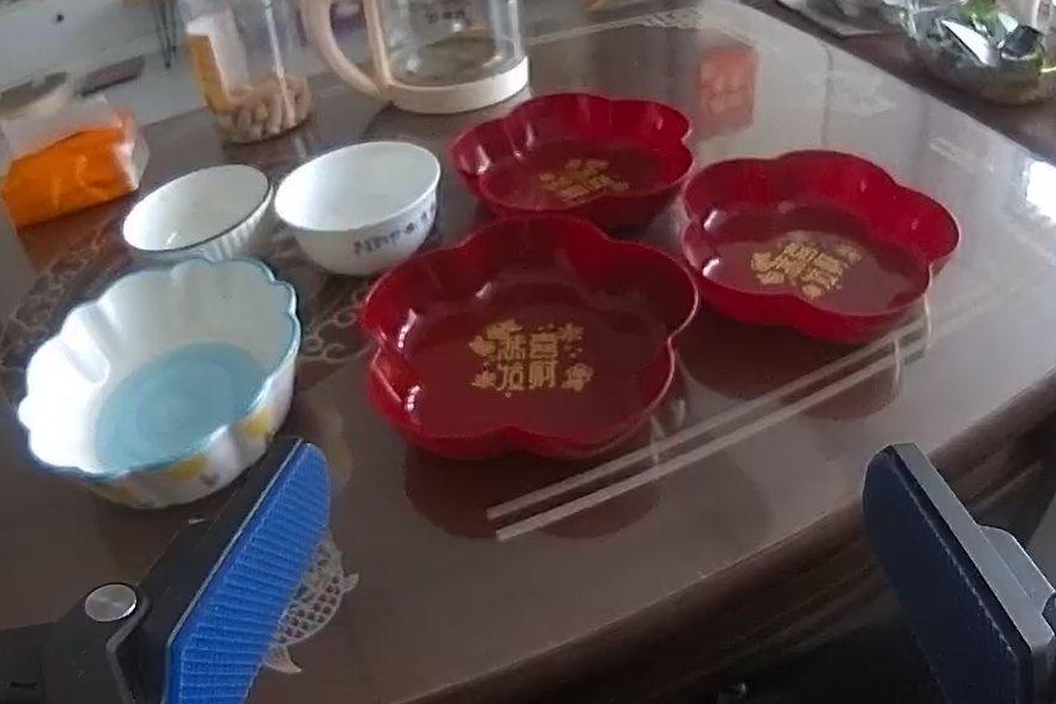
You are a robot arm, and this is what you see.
Query: What is the Euclidean distance between the white bowl near [161, 384] and the red flower-shaped dish near [534, 335]?
Result: 0.231 m
Query: Any idea how wide the red flower-shaped dish near [534, 335] is?
Result: 0.165 m
Query: the depth at the white bowl near [161, 384]?
Result: 0.398 m
Query: Camera distance of the red flower-shaped dish near [534, 335]?
Result: 0.426 m
